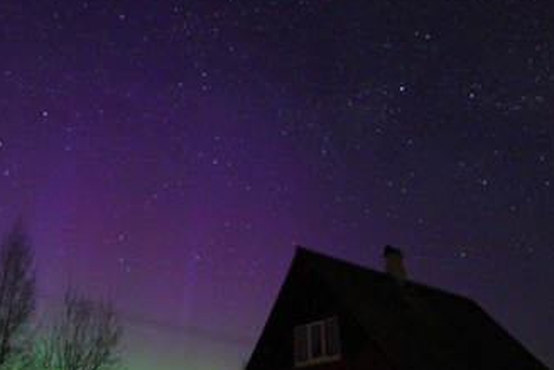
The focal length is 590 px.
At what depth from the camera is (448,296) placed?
96.2 feet

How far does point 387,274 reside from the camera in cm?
2731

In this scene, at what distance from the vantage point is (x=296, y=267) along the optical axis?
2401cm

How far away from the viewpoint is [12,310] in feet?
102

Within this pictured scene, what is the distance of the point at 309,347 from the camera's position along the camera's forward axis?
22342 millimetres

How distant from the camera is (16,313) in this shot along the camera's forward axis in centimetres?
3100
